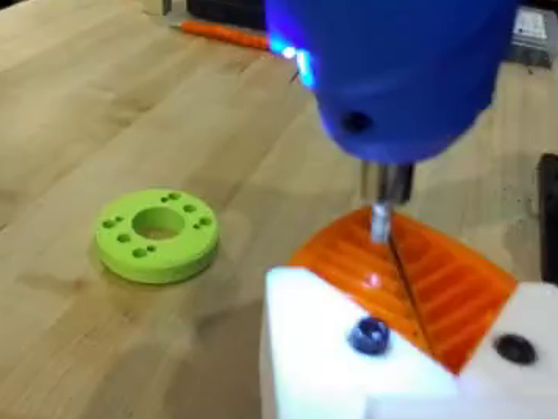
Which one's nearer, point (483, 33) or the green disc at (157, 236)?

Point (483, 33).

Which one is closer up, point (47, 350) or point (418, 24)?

Point (418, 24).

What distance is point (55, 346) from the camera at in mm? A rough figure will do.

335 millimetres.

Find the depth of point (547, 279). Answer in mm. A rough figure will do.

434 millimetres.

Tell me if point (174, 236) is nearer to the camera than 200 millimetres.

No.

